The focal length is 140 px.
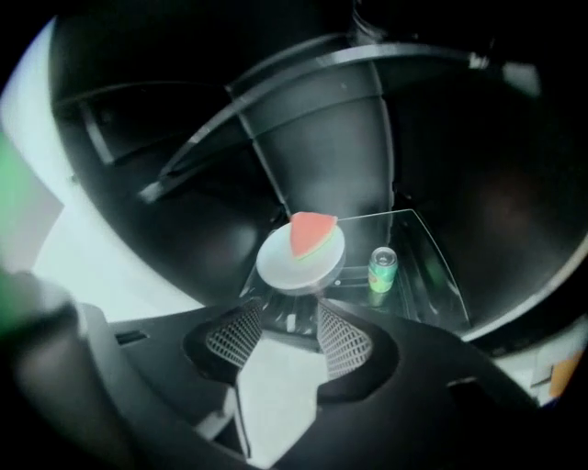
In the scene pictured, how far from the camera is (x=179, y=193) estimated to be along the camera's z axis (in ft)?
0.43

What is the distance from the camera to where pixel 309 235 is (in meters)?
0.19

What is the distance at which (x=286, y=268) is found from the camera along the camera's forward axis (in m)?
0.21

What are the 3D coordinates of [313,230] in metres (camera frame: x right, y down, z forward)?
(0.028, -0.004, 0.190)

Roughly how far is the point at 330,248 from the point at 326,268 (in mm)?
29

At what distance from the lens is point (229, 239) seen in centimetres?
19.7

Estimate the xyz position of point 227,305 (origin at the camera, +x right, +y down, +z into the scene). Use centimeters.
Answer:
(-4.1, 4.5, 7.6)

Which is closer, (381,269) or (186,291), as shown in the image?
(186,291)

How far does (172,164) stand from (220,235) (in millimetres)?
109

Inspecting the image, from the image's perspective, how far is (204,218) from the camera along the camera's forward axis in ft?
0.53

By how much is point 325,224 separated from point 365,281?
10.04 inches

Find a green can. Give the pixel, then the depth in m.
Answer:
(381, 269), 0.258 m

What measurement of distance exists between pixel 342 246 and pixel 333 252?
1.5cm

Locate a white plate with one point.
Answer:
[291,264]

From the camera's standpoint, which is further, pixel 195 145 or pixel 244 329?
pixel 195 145

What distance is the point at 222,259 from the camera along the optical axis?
18.4 centimetres

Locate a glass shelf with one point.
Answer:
[418,247]

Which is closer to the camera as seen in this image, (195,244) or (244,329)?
(244,329)

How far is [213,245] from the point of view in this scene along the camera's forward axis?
17.3 cm

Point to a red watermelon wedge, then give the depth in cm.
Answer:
(313, 234), 18.9 cm

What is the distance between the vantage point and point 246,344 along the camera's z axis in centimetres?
7.4
